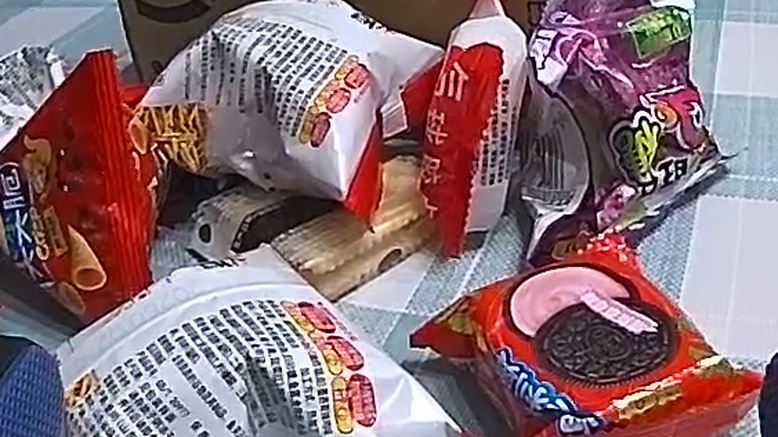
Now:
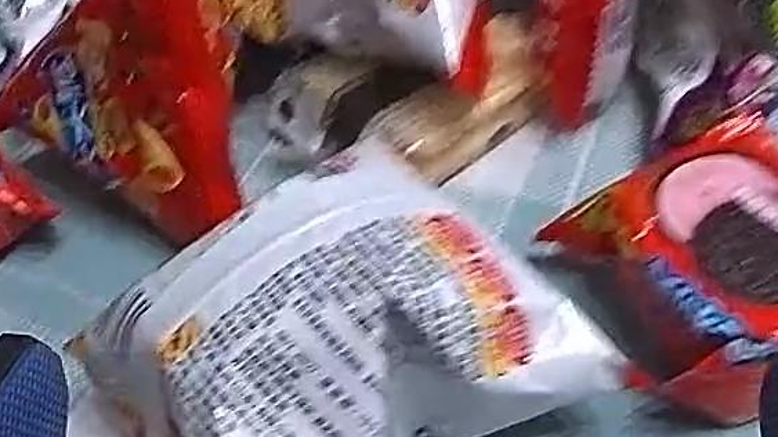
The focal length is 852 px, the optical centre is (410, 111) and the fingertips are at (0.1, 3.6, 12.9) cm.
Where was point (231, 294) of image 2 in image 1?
[124, 352]
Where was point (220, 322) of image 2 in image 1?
[112, 374]
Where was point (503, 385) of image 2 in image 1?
out of view
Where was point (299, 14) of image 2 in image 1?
[218, 147]
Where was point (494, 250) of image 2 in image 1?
[349, 333]
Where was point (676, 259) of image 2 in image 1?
[519, 351]
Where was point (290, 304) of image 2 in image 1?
[170, 360]
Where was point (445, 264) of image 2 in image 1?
[302, 337]
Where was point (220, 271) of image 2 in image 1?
[118, 336]
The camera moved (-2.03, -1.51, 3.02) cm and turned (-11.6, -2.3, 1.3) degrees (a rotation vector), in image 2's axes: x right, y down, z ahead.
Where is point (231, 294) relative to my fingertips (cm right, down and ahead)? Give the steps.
Match in image 1: (124, 352)
Lens distortion: too large to triangulate
Depth by eye: about 14.5 cm
Right of the camera = (x - centre x) * depth / focal length = (231 - 410) * 14.5 / 852 = -3.0 cm
Down from the camera = (y - centre y) * depth / focal length = (294 - 111) * 14.5 / 852 = 3.1 cm
Offset = (right, down, depth) - fingertips = (-3.0, 3.1, 14.5) - (0.1, 3.6, 12.9) = (-3.1, -0.5, 1.6) cm
Between the fingers? no
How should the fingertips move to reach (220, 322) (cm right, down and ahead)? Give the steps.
Match in image 1: (112, 374)
Lens distortion: too large to triangulate
Depth by eye: about 14.2 cm
Right of the camera: about -3.3 cm
Down from the camera: about 3.7 cm
Offset = (right, down, depth) - fingertips = (-3.3, 3.7, 14.2) - (0.1, 3.6, 12.9) = (-3.4, 0.1, 1.3) cm
Between the fingers? maybe
